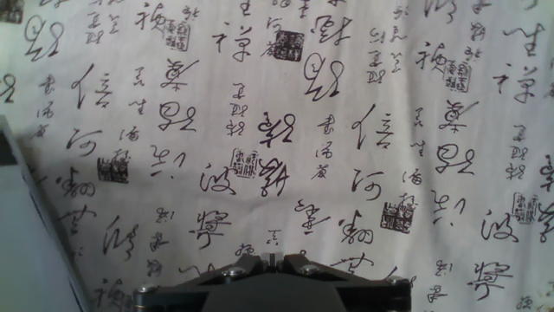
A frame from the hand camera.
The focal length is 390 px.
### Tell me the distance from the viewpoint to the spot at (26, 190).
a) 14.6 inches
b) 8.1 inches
a) 14.6 inches

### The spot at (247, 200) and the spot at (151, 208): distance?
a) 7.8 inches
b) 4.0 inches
b) 4.0 inches

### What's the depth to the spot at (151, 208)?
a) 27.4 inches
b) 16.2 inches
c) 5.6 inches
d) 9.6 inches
b) 16.2 inches

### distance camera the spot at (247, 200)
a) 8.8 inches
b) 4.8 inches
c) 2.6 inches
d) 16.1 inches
d) 16.1 inches

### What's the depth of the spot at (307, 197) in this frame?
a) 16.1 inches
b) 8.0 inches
a) 16.1 inches

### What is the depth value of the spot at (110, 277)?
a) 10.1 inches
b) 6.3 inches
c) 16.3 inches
c) 16.3 inches

